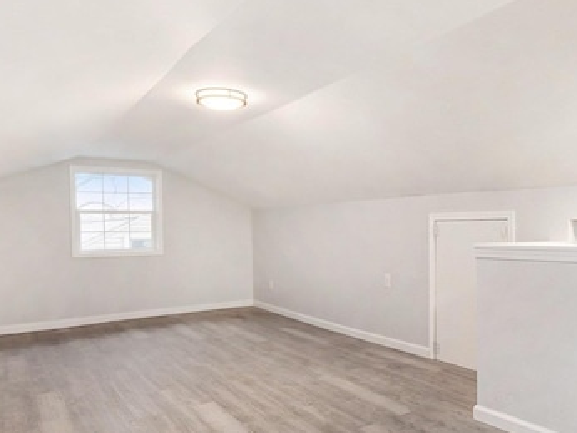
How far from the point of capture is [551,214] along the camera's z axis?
135 inches

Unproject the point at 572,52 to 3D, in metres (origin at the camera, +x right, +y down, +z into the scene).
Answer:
(1.36, -0.79, 2.11)

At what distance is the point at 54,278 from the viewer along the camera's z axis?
6.69 m

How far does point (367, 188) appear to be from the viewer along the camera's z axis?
16.2 feet

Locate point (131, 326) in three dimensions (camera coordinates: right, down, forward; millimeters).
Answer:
(-1961, 1415, 6555)

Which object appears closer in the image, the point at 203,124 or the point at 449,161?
the point at 449,161

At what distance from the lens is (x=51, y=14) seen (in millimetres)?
1760

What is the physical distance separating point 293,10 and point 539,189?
248 centimetres

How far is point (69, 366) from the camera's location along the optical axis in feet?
15.9

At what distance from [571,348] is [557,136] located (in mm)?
1283

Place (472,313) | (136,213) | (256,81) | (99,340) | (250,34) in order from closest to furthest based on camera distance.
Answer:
(250,34)
(256,81)
(472,313)
(99,340)
(136,213)

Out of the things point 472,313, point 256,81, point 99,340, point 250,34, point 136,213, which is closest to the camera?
point 250,34

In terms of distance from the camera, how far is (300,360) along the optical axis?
4.69 m

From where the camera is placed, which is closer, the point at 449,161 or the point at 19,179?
the point at 449,161

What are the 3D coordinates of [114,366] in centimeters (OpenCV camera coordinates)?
(-157, 139, 476)

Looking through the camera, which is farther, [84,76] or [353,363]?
[353,363]

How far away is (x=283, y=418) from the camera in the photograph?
130 inches

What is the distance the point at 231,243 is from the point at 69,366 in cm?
330

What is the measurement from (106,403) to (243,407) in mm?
1039

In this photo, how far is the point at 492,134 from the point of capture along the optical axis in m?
3.06

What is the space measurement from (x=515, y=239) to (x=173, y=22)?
118 inches

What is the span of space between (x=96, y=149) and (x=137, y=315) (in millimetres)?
2411

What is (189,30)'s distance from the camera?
2.22 meters
